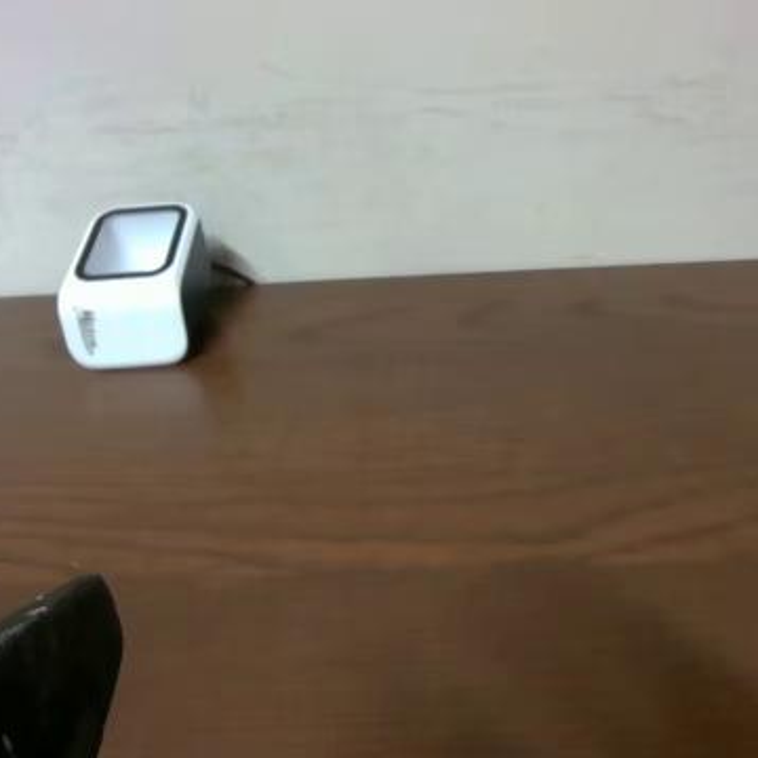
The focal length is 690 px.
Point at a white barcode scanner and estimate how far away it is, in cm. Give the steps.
Location: (142, 272)
Edges: (62, 286), (209, 286)
Size in the image = 209 - 62 = 147 px
Physical size ≈ 10.2 cm
Distance = focal length × physical size / size in the image = 690 × 10.2 / 147 = 47.9 cm
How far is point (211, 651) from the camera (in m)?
0.287
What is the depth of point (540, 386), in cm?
45.0
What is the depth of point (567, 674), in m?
0.269
